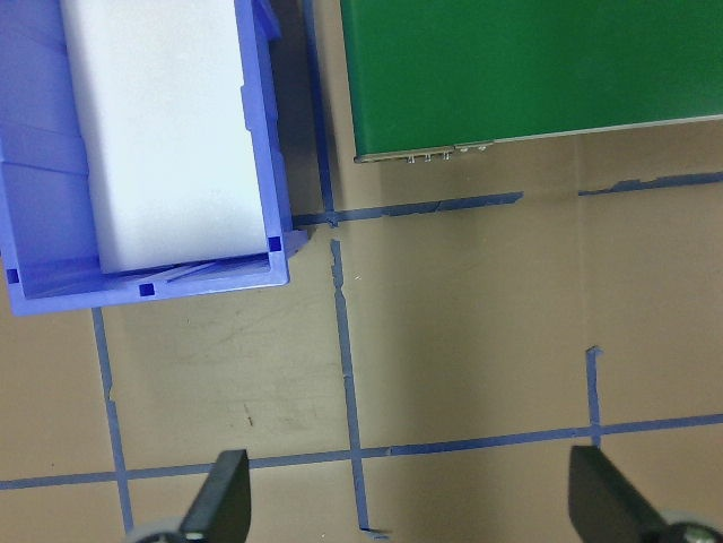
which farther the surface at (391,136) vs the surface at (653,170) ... The surface at (653,170)
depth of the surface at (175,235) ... 48.8 cm
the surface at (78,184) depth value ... 47.0 cm
